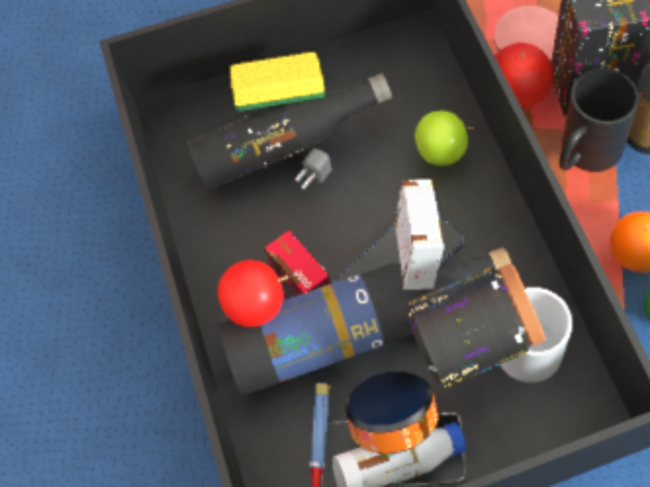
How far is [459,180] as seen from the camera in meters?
1.173

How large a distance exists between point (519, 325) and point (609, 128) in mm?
279

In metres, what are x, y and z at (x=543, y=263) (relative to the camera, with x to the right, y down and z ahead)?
(0.238, 0.022, 1.119)

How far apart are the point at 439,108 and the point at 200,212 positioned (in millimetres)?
304

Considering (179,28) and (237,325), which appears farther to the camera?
(179,28)

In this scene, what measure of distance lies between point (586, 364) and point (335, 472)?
28.2 centimetres

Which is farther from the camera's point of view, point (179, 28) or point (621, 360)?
point (179, 28)

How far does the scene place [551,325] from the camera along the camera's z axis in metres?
1.074

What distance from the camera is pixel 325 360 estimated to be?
3.418 ft

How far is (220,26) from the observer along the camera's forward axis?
1.189 metres

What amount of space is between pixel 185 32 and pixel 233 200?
19.9 centimetres

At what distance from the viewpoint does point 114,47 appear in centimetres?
116.6

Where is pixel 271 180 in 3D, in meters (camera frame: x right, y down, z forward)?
(-0.062, -0.072, 1.197)

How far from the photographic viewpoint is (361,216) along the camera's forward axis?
1.166 m

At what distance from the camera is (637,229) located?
1.064 m

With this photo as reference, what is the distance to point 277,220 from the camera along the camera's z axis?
1174 millimetres
